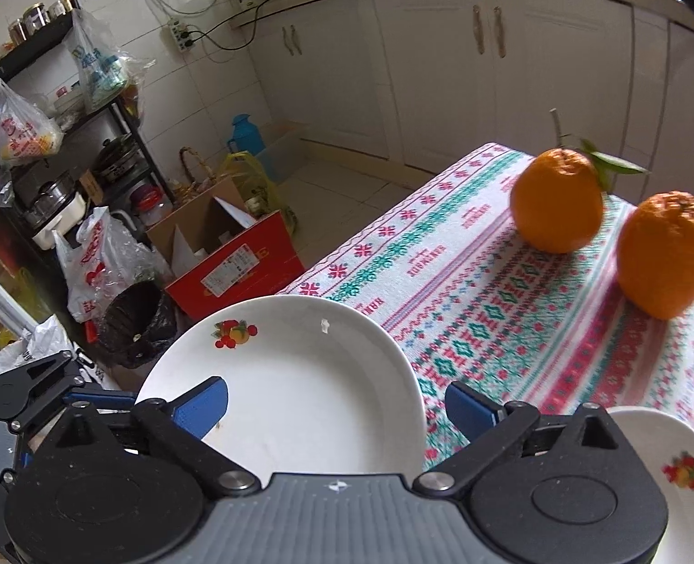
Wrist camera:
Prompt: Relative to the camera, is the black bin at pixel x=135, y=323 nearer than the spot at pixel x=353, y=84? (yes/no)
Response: yes

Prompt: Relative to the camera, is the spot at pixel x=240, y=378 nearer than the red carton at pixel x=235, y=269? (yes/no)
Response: yes

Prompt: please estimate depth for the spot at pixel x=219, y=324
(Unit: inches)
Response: 8.6

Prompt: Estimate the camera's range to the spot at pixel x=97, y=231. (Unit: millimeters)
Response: 836

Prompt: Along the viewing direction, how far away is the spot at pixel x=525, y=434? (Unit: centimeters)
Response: 7.2

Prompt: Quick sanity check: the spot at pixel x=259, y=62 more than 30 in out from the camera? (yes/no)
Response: yes

